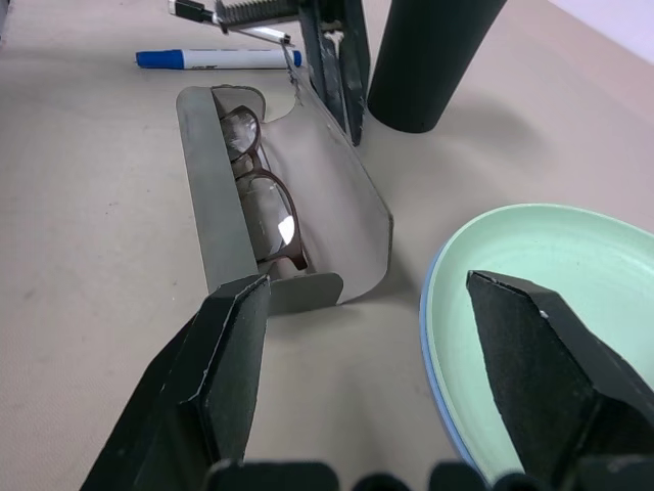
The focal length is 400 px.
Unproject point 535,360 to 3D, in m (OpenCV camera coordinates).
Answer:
(0.039, 0.021, 0.073)

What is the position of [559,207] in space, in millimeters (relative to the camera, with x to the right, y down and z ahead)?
(128, -20, 215)

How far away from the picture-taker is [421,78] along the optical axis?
266 millimetres

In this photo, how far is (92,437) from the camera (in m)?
0.14

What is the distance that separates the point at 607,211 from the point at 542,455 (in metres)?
0.28

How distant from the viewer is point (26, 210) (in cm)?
19.1

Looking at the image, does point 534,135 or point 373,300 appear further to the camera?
point 534,135

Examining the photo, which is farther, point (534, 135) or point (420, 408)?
point (534, 135)

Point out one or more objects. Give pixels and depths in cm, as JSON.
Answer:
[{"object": "case", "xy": [306, 219], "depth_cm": 21.7}]

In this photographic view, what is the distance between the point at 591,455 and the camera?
6.2 cm

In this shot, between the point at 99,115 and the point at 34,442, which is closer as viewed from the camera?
the point at 34,442

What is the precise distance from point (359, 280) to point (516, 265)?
8.9 centimetres

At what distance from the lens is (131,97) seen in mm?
263

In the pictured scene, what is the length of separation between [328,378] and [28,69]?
276 mm

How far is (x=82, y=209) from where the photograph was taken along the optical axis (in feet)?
0.65

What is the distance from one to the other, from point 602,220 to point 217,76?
268 mm

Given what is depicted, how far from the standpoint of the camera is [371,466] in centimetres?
14.7

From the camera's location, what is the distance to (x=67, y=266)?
0.18 m
